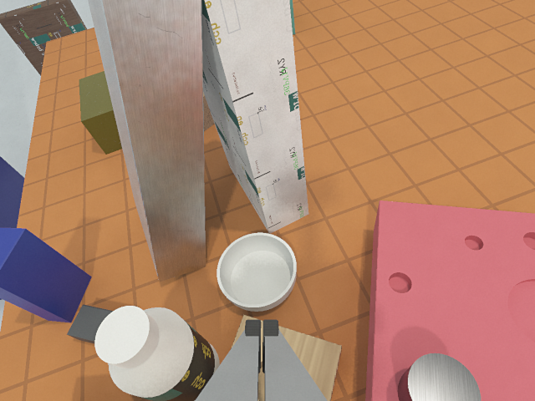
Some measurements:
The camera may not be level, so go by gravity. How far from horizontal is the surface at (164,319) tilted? 60°
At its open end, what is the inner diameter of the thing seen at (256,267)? 0.06 m
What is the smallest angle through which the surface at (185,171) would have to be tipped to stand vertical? 0°
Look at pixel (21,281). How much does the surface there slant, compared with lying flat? 90°
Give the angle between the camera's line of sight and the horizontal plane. 53°
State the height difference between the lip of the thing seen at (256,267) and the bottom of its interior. 0.02 m
